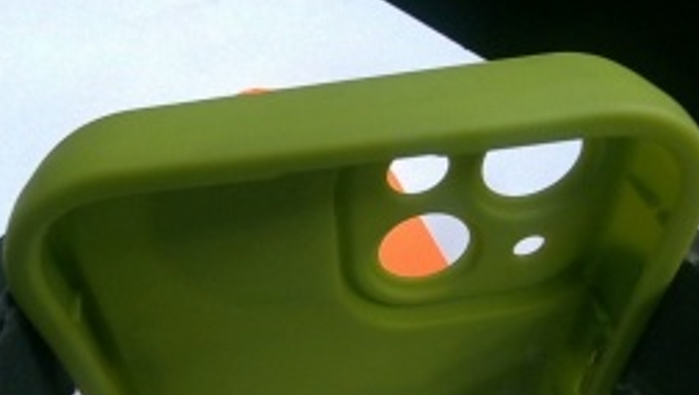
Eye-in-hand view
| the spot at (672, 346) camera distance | 0.081 meters |
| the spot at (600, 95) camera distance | 0.066 meters |
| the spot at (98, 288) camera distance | 0.072 meters |
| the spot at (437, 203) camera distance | 0.077 meters |
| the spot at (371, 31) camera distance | 0.456 meters |
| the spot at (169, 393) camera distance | 0.086 meters |
